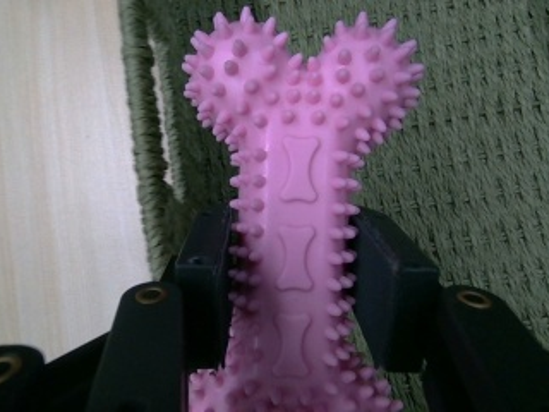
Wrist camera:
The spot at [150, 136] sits 12.6 cm from the camera.
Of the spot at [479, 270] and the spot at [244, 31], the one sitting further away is the spot at [479, 270].
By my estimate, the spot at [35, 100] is 25.4 cm from the camera.
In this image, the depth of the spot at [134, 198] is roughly 24.4 cm.
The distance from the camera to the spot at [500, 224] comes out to 23.4 cm.
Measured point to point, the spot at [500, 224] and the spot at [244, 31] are 21.9 cm apart.
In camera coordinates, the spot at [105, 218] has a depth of 24.2 cm.
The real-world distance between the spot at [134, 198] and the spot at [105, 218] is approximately 2.4 cm.
